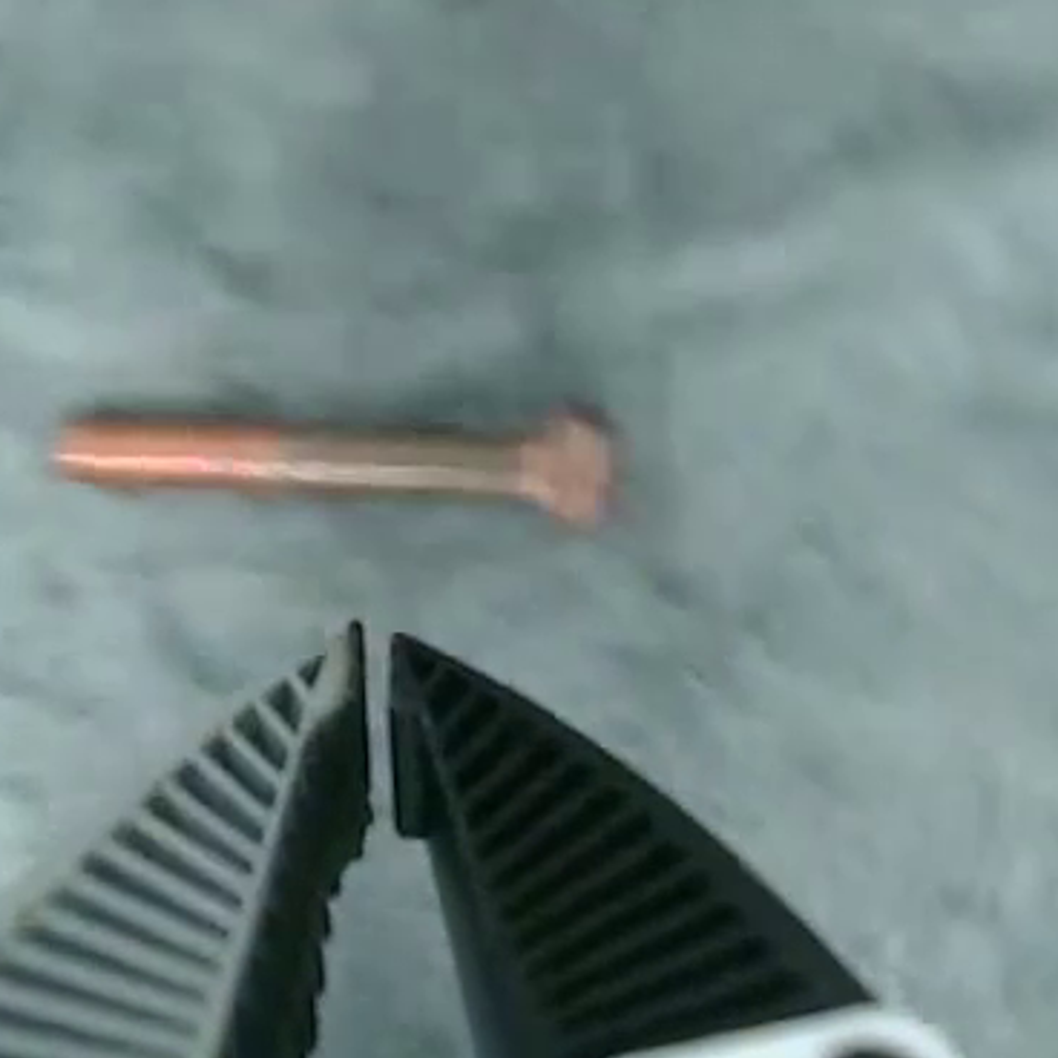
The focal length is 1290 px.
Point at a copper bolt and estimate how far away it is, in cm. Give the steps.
Location: (323, 455)
Edge pixels: (60, 426), (613, 470)
Size in the image = sqrt((613 - 60)^2 + (470 - 426)^2) = 555 px
True size ≈ 7.7 cm
Distance from the camera = focal length * true size / size in the image = 1290 * 7.7 / 555 = 17.9 cm
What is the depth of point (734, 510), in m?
0.182
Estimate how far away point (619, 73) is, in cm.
17.6
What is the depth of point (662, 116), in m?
0.176
